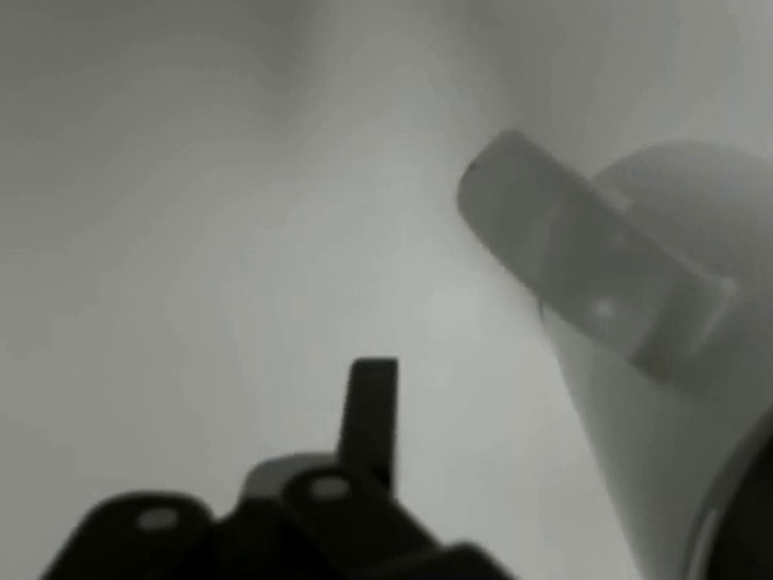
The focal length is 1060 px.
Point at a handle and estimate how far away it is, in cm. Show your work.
Position in the image: (597, 271)
Opposite edges: (549, 310), (624, 206)
Span in pixels = sqrt((624 - 549)^2 + (310 - 206)^2) = 128 px
Actual span ≈ 1.8 cm
Distance = focal length * actual span / span in pixels = 1060 * 1.8 / 128 = 14.9 cm
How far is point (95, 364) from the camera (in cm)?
24.8
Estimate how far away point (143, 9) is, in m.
0.221
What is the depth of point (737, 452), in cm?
13.6
